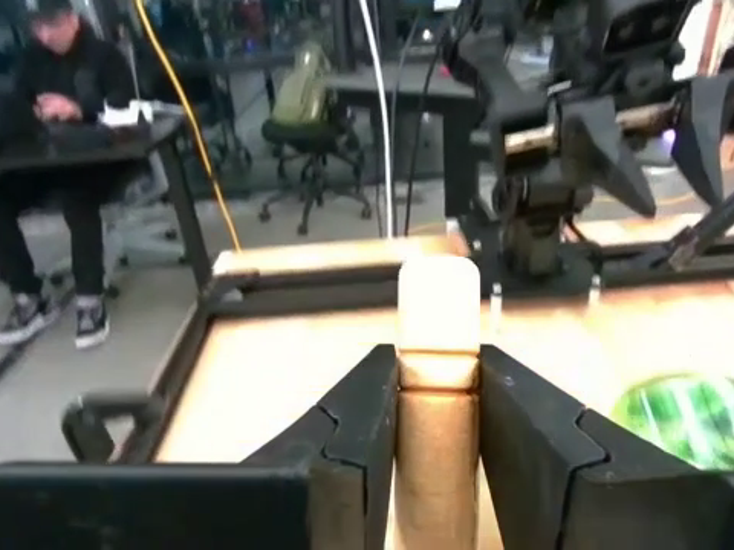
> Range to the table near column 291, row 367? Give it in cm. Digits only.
47.3
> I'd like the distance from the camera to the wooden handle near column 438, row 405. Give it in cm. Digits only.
9.6
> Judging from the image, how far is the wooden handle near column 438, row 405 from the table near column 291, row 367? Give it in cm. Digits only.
39.2
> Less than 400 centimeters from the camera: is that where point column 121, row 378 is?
yes
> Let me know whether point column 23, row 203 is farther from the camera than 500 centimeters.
no
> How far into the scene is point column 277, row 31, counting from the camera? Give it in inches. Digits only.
126.5
